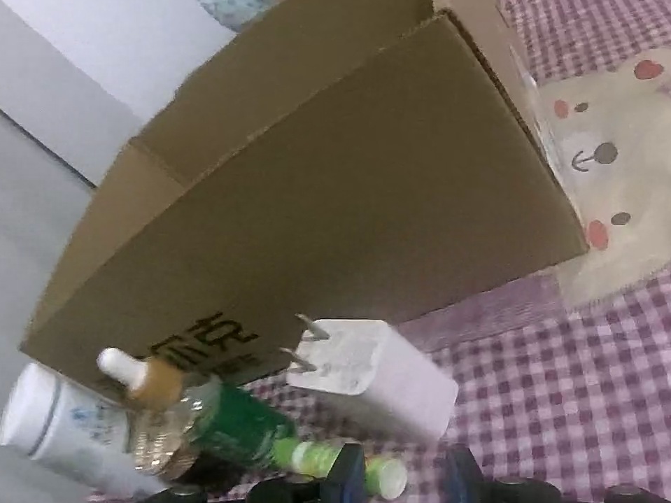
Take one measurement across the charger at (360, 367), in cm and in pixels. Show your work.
True size ≈ 6.4 cm
Endpoints: (302, 335), (450, 417)
Size in pixels = sqrt((450 - 302)^2 + (417 - 335)^2) = 169 px
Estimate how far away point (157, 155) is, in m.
0.40
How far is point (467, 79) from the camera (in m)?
0.14
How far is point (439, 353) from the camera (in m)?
0.22
